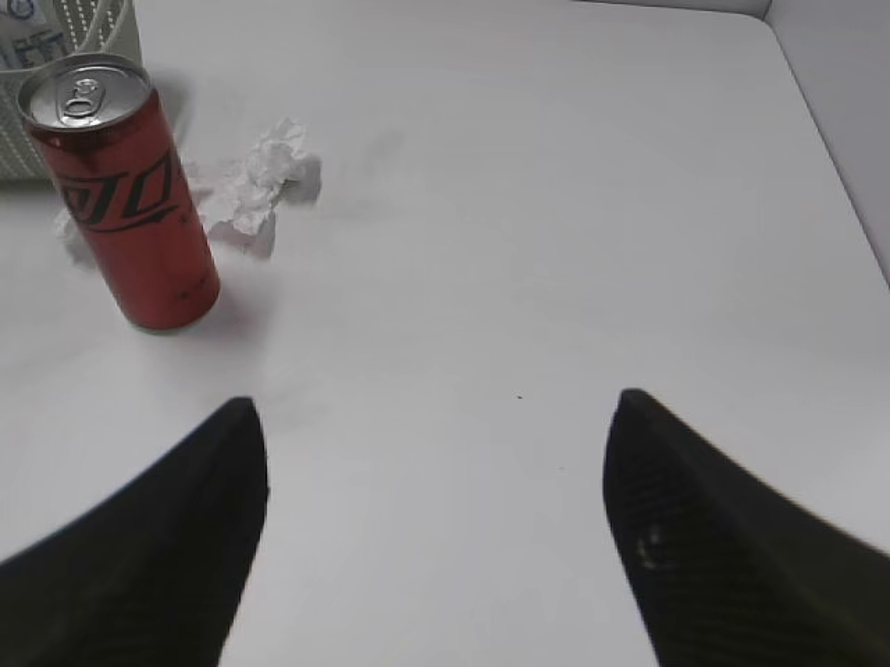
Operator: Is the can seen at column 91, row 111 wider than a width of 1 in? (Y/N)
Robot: Y
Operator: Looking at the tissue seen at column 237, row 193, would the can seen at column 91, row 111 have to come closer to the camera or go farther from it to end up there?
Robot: farther
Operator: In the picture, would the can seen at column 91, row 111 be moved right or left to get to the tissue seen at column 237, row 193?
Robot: right
